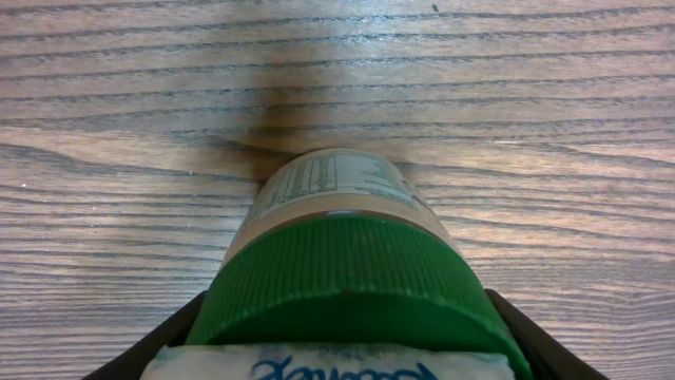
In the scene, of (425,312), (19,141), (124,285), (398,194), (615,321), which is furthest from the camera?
(615,321)

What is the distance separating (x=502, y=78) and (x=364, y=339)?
11.2 centimetres

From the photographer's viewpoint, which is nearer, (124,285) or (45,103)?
(45,103)

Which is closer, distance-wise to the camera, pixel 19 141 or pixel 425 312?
pixel 425 312

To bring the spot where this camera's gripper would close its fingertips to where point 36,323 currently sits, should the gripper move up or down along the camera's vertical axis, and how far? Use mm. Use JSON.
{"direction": "down", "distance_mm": 21}

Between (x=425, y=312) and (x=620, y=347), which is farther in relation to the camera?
(x=620, y=347)

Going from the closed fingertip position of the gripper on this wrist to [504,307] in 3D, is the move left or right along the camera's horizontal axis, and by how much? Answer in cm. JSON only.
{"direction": "right", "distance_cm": 3.8}

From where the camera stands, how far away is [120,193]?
0.416 feet

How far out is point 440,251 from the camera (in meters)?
0.078

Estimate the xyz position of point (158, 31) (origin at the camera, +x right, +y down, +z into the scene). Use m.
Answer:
(-0.059, -0.053, 0.112)

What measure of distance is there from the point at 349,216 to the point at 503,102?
90 mm

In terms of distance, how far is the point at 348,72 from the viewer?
0.401 ft

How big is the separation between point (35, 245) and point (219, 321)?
0.116 meters

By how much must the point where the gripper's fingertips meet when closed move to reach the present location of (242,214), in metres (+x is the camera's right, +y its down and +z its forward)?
(-0.037, -0.024, 0.039)

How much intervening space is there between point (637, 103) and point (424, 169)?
9.1 cm

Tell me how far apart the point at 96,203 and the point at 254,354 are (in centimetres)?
10.6

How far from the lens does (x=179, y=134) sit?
0.402 feet

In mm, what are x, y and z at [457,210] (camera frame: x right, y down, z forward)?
(50, 8, 144)

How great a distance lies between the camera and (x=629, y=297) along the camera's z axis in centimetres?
16.9

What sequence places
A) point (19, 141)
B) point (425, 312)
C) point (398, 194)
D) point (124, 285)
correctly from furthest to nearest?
point (124, 285), point (19, 141), point (398, 194), point (425, 312)

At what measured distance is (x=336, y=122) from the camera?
0.127 metres

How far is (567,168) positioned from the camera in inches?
5.64

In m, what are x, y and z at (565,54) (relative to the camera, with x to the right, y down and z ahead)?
(0.086, -0.052, 0.128)

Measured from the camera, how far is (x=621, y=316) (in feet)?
0.567

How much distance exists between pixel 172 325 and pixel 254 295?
0.87 inches

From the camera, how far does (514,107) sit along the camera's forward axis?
0.133m

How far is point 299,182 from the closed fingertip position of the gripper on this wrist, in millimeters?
39
